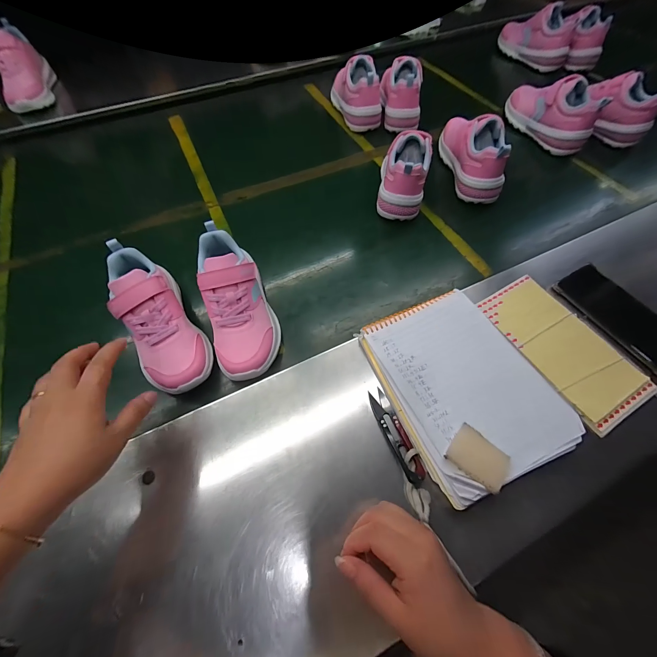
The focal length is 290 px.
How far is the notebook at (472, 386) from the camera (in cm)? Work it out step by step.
Opposite edges: (427, 301), (523, 475)
Actual size across the line of sight ~ 22.9 cm
Size in pixels = sqrt((523 - 427)**2 + (475 - 301)**2) = 199 px
Depth = focal length * actual size / size in pixels = 290 * 22.9 / 199 = 33.4 cm
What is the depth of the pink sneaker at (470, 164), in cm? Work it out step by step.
Opposite edges: (479, 115), (479, 203)
Actual size across the line of sight ~ 16.1 cm
Size in pixels = 203 - 115 = 88 px
Depth = focal length * actual size / size in pixels = 290 * 16.1 / 88 = 53.1 cm
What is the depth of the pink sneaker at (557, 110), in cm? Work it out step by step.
Opposite edges: (513, 90), (585, 143)
Actual size across the line of sight ~ 18.4 cm
Size in pixels = sqrt((585 - 513)**2 + (143 - 90)**2) = 89 px
Depth = focal length * actual size / size in pixels = 290 * 18.4 / 89 = 60.0 cm
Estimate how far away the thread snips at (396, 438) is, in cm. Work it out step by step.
Opposite edges: (368, 391), (420, 486)
Actual size across the line of sight ~ 11.7 cm
Size in pixels = sqrt((420 - 368)**2 + (486 - 391)**2) = 108 px
Depth = focal length * actual size / size in pixels = 290 * 11.7 / 108 = 31.4 cm
